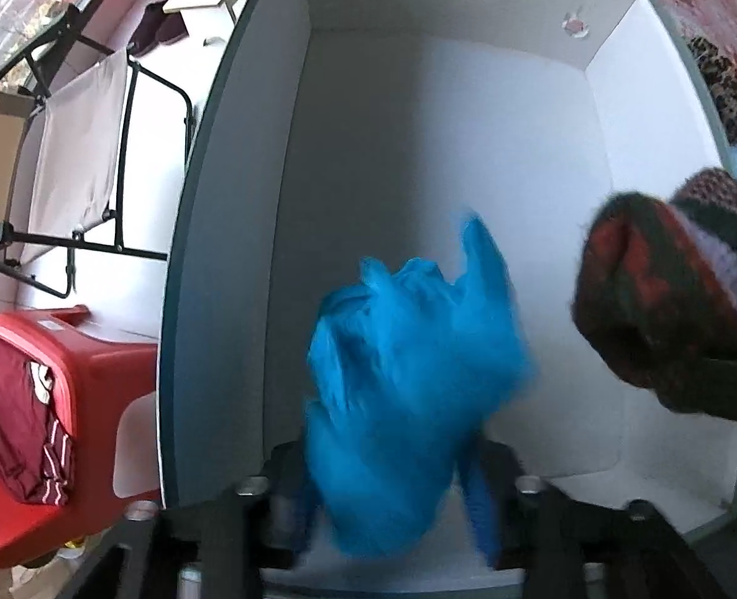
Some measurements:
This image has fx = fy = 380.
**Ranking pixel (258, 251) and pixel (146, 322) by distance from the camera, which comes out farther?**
Pixel (146, 322)

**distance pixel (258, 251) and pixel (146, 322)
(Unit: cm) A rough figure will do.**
73 cm

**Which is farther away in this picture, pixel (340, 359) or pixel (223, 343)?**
Pixel (223, 343)

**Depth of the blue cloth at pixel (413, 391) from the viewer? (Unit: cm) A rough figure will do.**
8 cm

